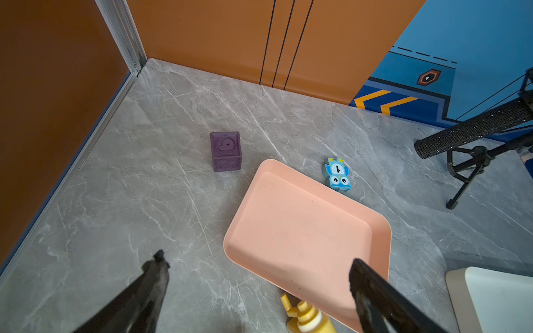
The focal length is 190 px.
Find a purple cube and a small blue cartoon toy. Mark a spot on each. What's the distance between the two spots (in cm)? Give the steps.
Purple cube: pixel (224, 141), depth ≈ 35.2 cm
Small blue cartoon toy: pixel (334, 169), depth ≈ 40.5 cm
Difference across the image ≈ 23.2 cm
Depth difference = 40.5 - 35.2 = 5.3 cm
Straight-line distance = √(difference across the image² + depth difference²) = √(23.2² + 5.3²) = 23.8 cm
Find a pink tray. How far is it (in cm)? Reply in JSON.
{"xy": [298, 232], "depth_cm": 35.2}
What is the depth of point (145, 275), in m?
0.078
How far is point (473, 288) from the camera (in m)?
0.357
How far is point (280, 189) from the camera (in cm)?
38.3
